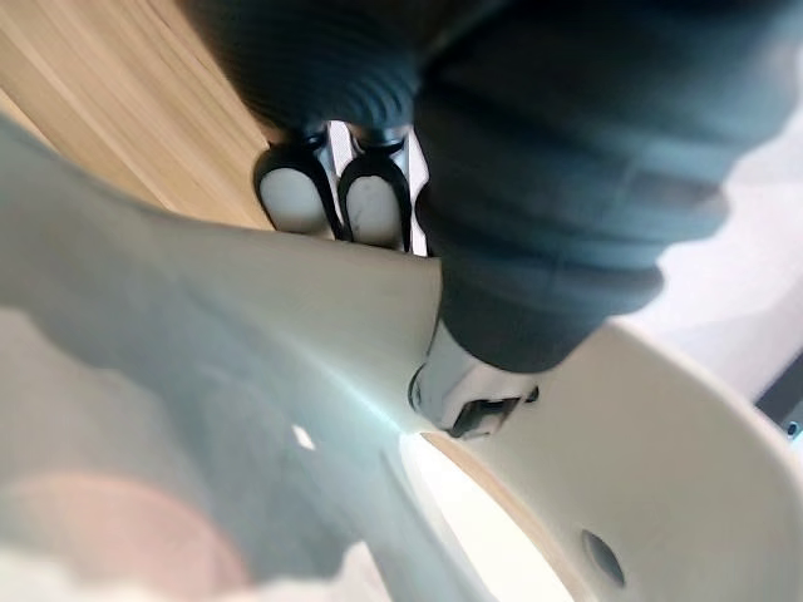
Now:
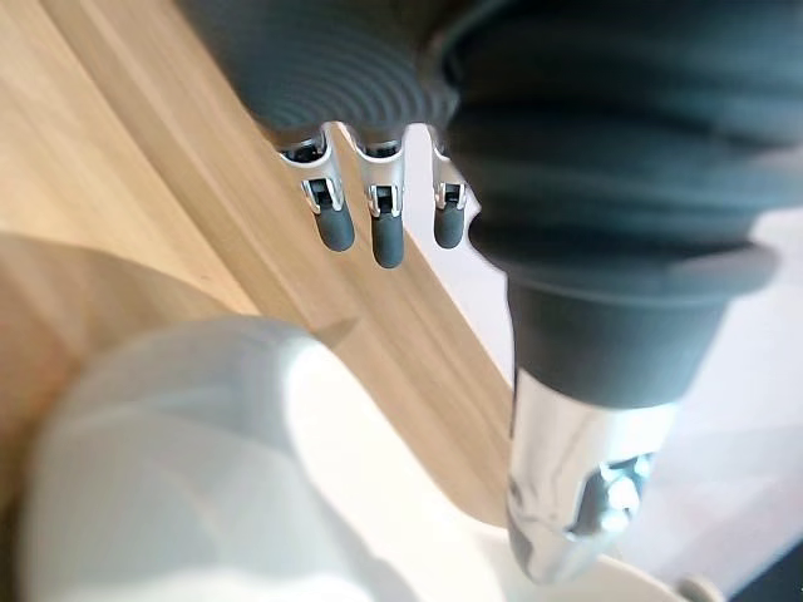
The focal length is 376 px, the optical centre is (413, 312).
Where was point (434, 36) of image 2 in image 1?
on the gripper
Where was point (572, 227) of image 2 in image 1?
on the gripper
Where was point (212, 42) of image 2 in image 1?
on the gripper
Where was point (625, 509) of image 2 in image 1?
on the gripper
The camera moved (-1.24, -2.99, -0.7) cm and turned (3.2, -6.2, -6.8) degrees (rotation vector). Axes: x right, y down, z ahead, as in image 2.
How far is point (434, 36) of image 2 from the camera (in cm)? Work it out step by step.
Same point in image 1: it moves with the camera, so can't triangulate
Estimated depth: about 5.4 cm
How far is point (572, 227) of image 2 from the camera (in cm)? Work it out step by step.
Same point in image 1: it moves with the camera, so can't triangulate
Estimated depth: about 4.7 cm
